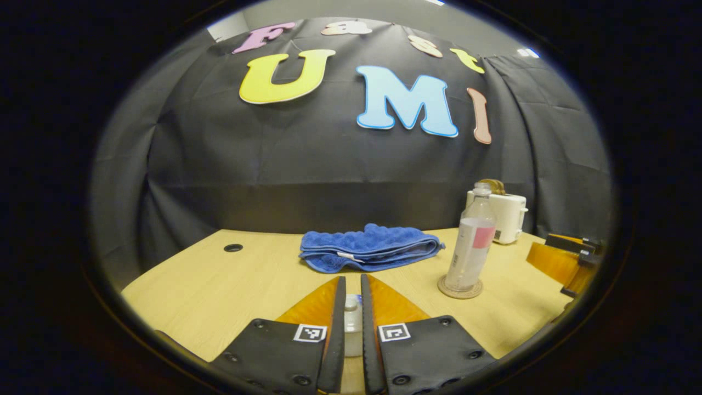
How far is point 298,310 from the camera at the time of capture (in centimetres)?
8.5

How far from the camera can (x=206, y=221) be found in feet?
1.663

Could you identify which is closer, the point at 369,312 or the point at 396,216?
the point at 369,312

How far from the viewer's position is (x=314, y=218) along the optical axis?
553 millimetres

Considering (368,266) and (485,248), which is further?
(368,266)

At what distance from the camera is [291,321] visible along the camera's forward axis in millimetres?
72

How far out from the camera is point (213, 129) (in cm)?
42.7

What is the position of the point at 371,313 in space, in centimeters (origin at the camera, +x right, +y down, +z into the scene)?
(1.1, 7.5, 8.3)

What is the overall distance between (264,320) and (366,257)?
313 millimetres

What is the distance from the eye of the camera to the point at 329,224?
22.17 inches

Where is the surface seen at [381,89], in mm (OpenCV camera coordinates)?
(106, -446, 498)

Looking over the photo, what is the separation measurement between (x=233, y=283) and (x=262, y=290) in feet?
0.224

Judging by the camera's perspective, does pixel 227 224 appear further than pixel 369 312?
Yes

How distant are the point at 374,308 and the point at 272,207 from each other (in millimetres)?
518

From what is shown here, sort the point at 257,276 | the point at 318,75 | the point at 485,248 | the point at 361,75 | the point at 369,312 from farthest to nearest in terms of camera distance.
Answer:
the point at 361,75
the point at 318,75
the point at 257,276
the point at 485,248
the point at 369,312

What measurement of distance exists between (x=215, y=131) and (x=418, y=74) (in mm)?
809

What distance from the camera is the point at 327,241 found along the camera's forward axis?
1.282 feet

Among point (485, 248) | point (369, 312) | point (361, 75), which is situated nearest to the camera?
point (369, 312)

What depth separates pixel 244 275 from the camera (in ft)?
0.935

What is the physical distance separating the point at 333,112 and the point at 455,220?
2.085 ft

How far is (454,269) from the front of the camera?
237 millimetres

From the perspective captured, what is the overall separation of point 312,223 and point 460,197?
1.820ft

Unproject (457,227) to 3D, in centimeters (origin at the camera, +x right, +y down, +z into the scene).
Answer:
(42.9, 12.2, 61.3)
